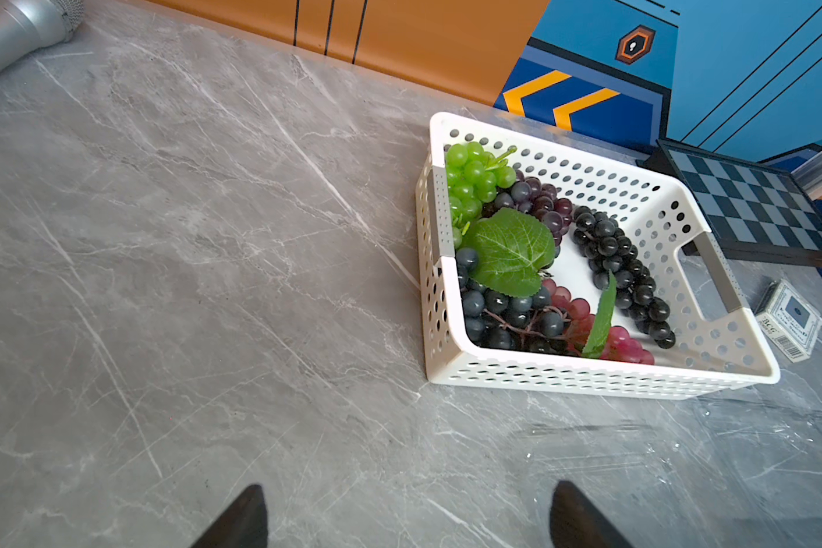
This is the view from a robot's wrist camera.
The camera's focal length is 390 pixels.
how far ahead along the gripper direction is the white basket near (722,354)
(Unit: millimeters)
~225 mm
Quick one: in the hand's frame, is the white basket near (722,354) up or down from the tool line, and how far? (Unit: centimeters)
down by 12.6 cm
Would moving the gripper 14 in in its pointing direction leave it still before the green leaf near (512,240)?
no
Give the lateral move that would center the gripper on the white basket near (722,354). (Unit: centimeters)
right by 28.1 cm
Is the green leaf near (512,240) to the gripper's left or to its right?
right
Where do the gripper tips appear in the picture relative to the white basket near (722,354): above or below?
below
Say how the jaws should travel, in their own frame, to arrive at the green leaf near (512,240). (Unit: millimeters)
right by 80 mm, down by 25 mm, forward by 230 mm
